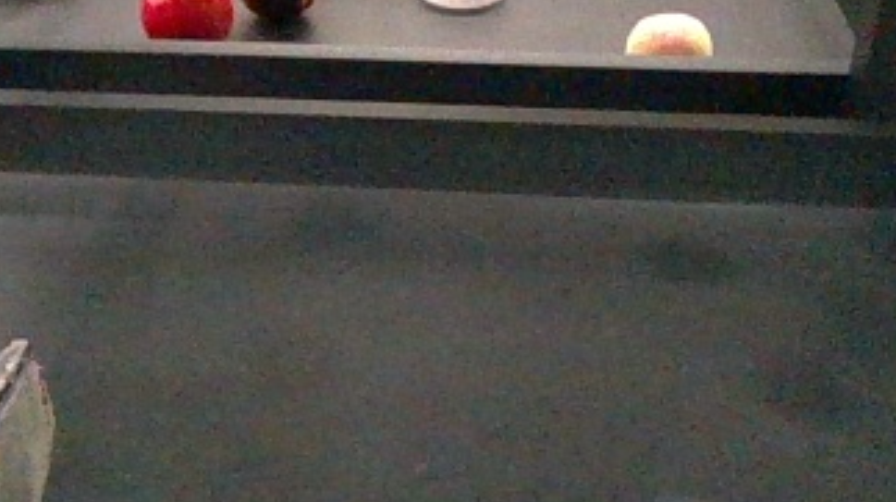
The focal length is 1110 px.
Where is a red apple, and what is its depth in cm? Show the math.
Location: (190, 4)
Endpoints: (142, 1), (231, 1)
Span in the image = 231 − 142 = 89 px
Actual span ≈ 8.8 cm
Distance = focal length × actual span / span in the image = 1110 × 8.8 / 89 = 109.8 cm
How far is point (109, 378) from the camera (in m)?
0.730
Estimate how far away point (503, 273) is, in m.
0.815
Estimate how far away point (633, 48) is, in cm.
104.3
